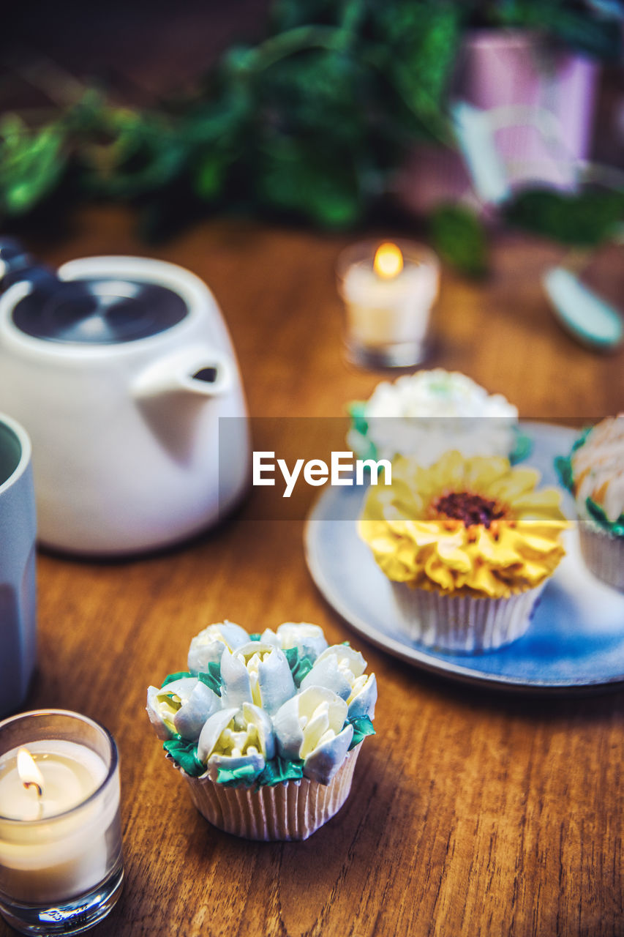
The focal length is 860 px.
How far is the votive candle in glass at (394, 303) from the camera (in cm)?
83.1
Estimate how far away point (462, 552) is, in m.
0.479
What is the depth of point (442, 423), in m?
0.630
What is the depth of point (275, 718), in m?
0.382
